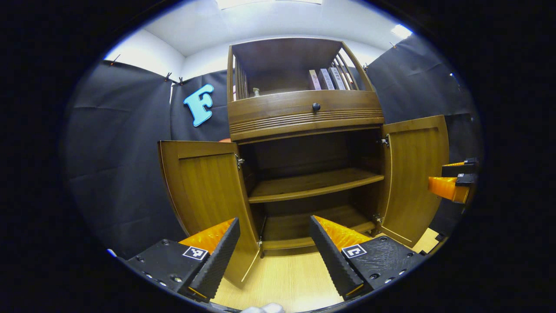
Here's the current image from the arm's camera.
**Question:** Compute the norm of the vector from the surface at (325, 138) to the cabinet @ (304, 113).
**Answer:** 37.5 centimetres

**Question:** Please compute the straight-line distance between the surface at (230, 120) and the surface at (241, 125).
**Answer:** 4.2 centimetres

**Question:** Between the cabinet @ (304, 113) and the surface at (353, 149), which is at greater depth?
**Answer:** The surface at (353, 149)

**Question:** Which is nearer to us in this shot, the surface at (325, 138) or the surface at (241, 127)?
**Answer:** The surface at (241, 127)

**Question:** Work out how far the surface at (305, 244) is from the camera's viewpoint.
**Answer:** 44.9 centimetres

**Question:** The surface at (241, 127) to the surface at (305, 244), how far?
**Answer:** 54.4 centimetres

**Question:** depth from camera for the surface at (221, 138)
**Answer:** 82.7 centimetres

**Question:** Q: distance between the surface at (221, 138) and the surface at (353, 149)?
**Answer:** 77.3 centimetres

